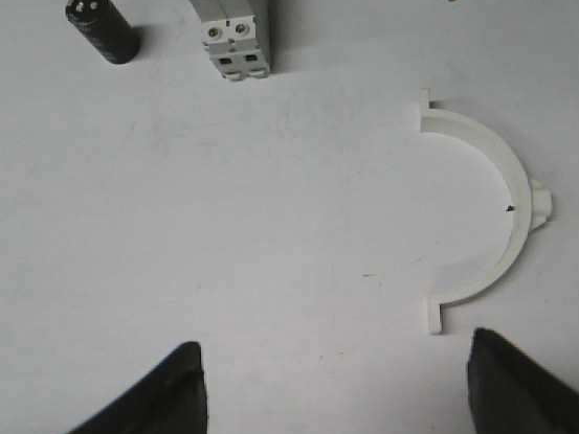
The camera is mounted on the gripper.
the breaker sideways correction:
Left by 6.5 centimetres
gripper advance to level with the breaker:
25.3 centimetres
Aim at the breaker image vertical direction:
Up
